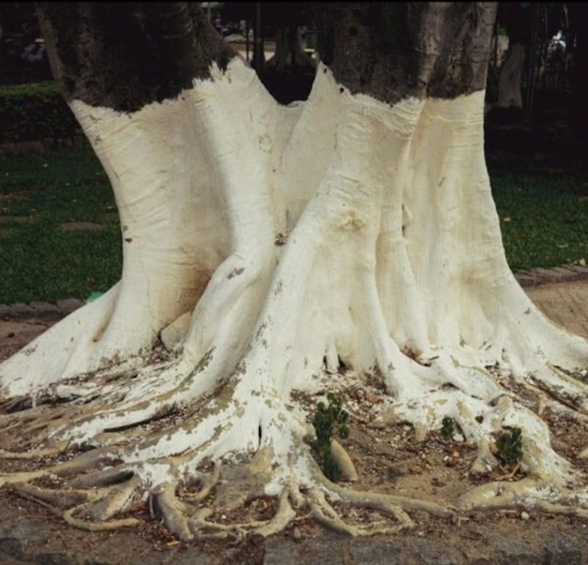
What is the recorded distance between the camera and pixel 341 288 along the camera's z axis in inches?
206

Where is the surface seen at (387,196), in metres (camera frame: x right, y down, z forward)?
(0.43, -0.40, 5.16)

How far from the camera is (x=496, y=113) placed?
20266 mm

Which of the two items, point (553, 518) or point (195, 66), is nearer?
point (553, 518)

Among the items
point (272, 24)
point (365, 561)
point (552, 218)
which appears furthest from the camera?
point (272, 24)

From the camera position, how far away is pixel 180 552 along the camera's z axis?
152 inches

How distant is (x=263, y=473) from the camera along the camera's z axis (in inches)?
171

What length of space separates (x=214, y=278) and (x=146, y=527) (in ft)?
4.66

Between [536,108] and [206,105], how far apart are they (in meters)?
17.7

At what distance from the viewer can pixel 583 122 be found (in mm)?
14836

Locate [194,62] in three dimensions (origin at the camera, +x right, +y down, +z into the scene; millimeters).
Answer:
(-460, -1018, 5113)

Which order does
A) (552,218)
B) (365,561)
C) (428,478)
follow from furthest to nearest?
1. (552,218)
2. (428,478)
3. (365,561)

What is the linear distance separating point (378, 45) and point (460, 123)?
2.27ft

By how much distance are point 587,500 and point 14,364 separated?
2.96m

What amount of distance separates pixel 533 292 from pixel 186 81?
4.01m

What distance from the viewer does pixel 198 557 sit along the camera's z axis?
12.5ft

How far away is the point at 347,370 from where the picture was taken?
17.4ft

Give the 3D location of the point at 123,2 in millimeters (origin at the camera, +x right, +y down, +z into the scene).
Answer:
(-389, -640, 2529)

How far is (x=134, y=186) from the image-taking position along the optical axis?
216 inches

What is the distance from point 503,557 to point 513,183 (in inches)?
384

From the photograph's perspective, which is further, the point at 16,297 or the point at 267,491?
the point at 16,297

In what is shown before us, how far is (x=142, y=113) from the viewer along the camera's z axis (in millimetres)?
5348

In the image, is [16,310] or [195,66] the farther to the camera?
[16,310]
